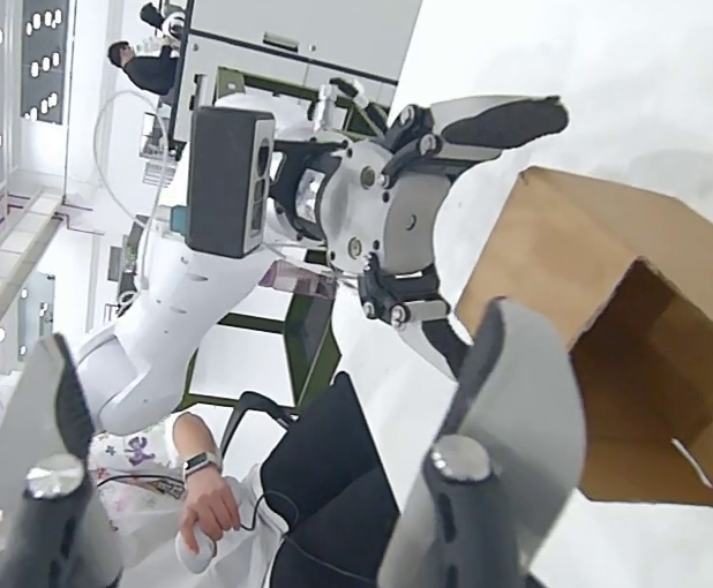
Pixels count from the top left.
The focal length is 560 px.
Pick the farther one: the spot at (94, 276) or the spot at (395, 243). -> the spot at (94, 276)
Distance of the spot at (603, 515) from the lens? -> about 28.8 cm
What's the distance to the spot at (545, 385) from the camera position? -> about 9.0 cm
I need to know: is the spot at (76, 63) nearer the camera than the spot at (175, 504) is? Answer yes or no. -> no
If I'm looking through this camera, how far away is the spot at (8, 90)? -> about 575.7 cm
